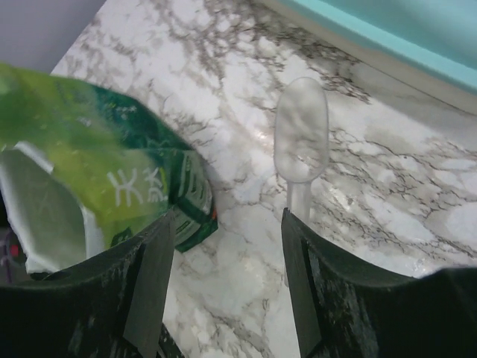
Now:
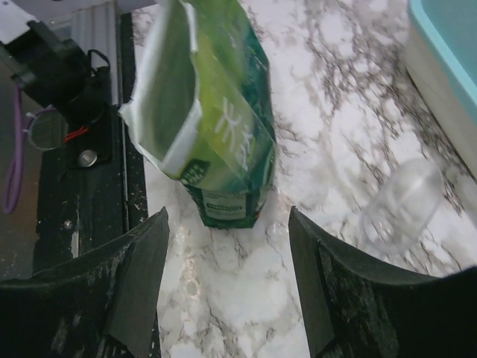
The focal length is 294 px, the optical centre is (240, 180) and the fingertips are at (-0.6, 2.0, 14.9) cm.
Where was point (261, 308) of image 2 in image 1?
[248, 287]
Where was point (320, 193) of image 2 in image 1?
[245, 161]
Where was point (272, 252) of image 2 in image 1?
[233, 236]
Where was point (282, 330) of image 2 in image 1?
[273, 295]
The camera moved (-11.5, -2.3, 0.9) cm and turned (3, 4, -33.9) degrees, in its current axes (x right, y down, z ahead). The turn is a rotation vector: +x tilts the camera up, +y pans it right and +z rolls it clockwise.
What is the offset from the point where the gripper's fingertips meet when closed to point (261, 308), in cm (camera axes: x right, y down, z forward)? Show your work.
Same point in image 1: (248, 287)
Lens distortion: small
With the camera's turn undone = (248, 287) rotated by (-3, -4, 33.9) degrees = (161, 285)
Shift in x = 161 − 261 = -100 px
Pixels from centre = 161 − 240 = -79 px
Depth = (focal length × move right − pixels from centre × move ahead) ÷ shift = (294 × (-11.5) − (-79) × 0.9) ÷ (-100) = (-3381 − (-71.1)) ÷ (-100) = -3309.9 ÷ (-100) = 33.1 cm
Right of the camera = (x − centre x) × depth ÷ focal length = (261 − 240) × 33.1 ÷ 294 = 2.4 cm
Down from the camera = (y − centre y) × depth ÷ focal length = (308 − 180) × 33.1 ÷ 294 = 14.4 cm
Offset = (right, down, depth) − fingertips = (2.4, 14.4, 33.1) − (-0.6, 2.0, 14.9) = (3.0, 12.4, 18.2) cm
Would closing now pinch that exact spot? no
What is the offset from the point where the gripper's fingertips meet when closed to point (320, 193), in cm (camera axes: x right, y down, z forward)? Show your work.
Same point in image 1: (245, 161)
Lens distortion: small
With the camera's turn undone = (245, 161) rotated by (-3, -4, 33.9) degrees = (231, 176)
Shift in x = 231 − 320 = -89 px
Pixels from centre = 231 − 240 = -9 px
Depth = (focal length × move right − pixels from centre × move ahead) ÷ shift = (294 × (-11.5) − (-9) × 0.9) ÷ (-89) = (-3381 − (-8.1)) ÷ (-89) = -3372.9 ÷ (-89) = 37.9 cm
Right of the camera = (x − centre x) × depth ÷ focal length = (320 − 240) × 37.9 ÷ 294 = 10.3 cm
Down from the camera = (y − centre y) × depth ÷ focal length = (193 − 180) × 37.9 ÷ 294 = 1.7 cm
Offset = (right, down, depth) − fingertips = (10.3, 1.7, 37.9) − (-0.6, 2.0, 14.9) = (10.9, -0.3, 23.0) cm
Would closing now pinch that exact spot? no
